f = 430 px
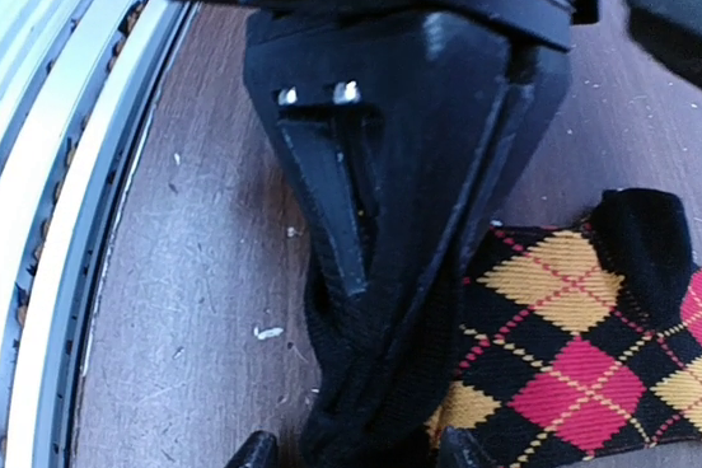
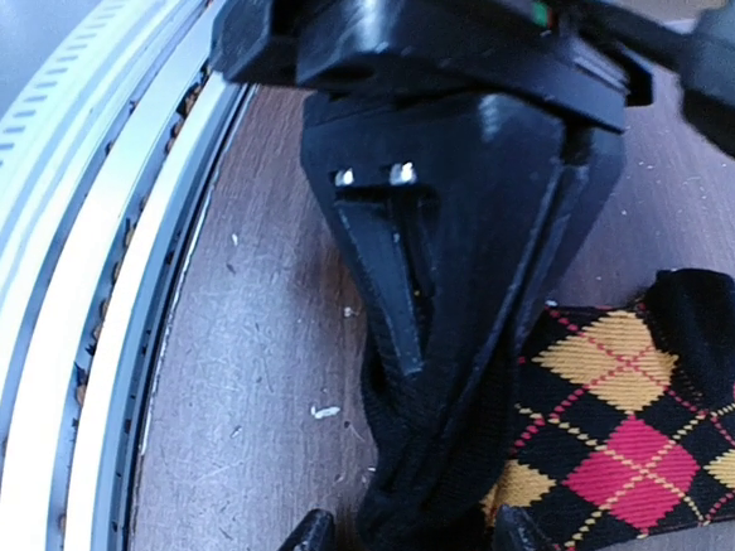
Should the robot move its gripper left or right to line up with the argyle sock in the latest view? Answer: right
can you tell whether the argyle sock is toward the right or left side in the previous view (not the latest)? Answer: right
